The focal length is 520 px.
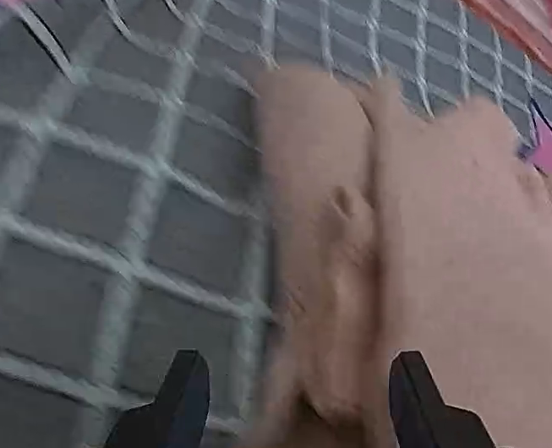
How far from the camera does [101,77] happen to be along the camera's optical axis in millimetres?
191

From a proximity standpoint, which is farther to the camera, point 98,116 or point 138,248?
point 98,116

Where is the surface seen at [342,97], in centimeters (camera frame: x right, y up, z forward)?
(2.9, 5.5, 22.0)

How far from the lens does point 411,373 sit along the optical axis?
4.04 inches

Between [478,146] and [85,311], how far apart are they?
235 mm

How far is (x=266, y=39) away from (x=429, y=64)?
15.6 cm

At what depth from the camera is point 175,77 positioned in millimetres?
214

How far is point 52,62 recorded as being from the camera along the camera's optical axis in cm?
18.1

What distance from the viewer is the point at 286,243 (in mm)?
177

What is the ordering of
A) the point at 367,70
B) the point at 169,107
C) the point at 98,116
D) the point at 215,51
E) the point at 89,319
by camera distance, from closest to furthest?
the point at 89,319, the point at 98,116, the point at 169,107, the point at 215,51, the point at 367,70

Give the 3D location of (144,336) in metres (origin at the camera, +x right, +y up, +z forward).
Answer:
(-0.039, -0.033, 0.145)

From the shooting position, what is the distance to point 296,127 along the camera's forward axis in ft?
0.671

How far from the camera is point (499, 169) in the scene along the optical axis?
28.5 cm

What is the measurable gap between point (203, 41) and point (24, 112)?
110mm

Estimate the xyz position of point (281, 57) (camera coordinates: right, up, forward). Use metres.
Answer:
(0.003, 0.092, 0.278)

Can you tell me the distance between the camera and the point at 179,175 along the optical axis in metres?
0.181

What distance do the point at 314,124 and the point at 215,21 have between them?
105 millimetres

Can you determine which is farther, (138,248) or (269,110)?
(269,110)

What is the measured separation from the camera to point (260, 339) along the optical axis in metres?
0.162

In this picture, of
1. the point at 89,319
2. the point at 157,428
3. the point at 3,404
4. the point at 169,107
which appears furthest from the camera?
the point at 169,107

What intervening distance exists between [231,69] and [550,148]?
1.047 feet

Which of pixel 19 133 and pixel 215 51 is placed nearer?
pixel 19 133

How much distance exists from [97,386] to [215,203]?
7.7 centimetres
